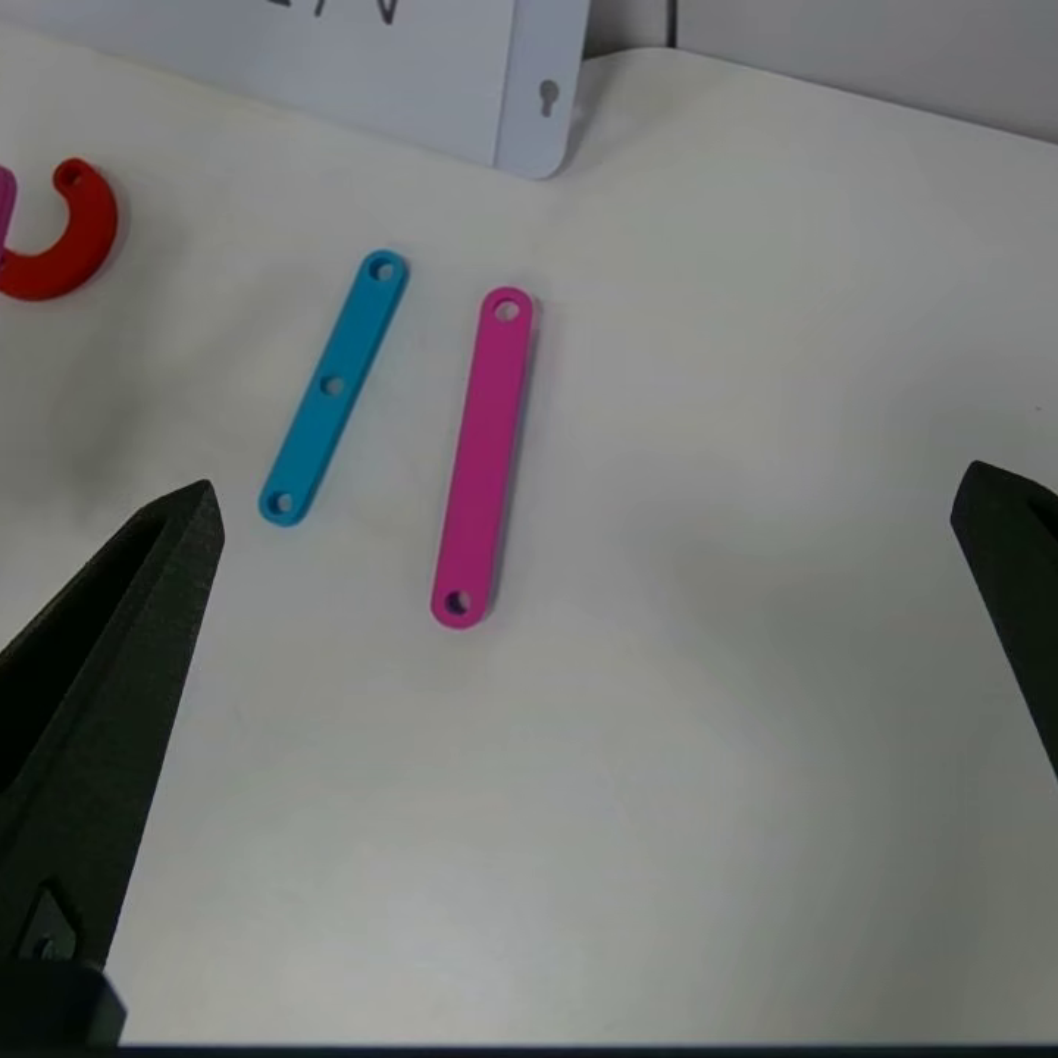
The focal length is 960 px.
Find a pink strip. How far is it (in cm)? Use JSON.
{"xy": [504, 328], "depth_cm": 36.7}
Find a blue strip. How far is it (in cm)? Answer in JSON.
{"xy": [296, 475], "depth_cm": 37.1}
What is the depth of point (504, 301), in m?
0.373
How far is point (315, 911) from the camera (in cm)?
34.0
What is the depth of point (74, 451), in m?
0.397
